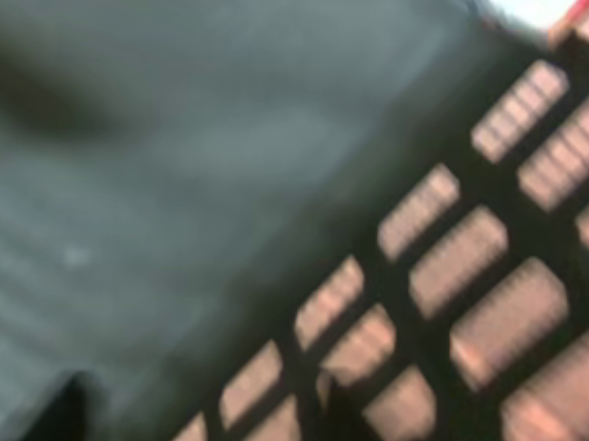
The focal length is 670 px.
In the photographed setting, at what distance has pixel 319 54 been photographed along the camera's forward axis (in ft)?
0.61

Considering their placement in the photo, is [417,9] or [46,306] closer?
[417,9]

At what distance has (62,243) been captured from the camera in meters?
0.20

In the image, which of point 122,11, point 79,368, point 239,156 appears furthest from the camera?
point 79,368

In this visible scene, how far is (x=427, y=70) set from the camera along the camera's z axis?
7.64 inches

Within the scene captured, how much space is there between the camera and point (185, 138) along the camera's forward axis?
0.19m

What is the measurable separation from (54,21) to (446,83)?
11.1 centimetres

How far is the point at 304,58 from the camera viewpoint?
0.612ft

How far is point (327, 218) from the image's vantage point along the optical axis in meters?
0.21

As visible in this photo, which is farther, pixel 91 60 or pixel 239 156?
pixel 239 156

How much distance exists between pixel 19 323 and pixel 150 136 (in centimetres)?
8.1

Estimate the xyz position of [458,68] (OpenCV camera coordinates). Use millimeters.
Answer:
(46, -43, 195)

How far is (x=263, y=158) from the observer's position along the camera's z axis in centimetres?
20.0

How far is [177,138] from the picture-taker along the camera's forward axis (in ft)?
0.64

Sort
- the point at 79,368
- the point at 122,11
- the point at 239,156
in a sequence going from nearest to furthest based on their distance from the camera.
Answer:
the point at 122,11, the point at 239,156, the point at 79,368

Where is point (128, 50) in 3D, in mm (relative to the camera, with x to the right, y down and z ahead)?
(-46, -47, 177)

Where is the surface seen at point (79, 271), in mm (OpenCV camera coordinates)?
(-70, 17, 210)

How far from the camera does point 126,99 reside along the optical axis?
18.4cm

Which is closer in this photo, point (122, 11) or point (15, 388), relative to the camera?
point (122, 11)

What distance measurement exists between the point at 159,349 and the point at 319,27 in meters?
0.12

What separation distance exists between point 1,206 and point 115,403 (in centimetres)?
8.4

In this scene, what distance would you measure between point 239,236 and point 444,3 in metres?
0.09

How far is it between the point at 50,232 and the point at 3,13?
70 millimetres
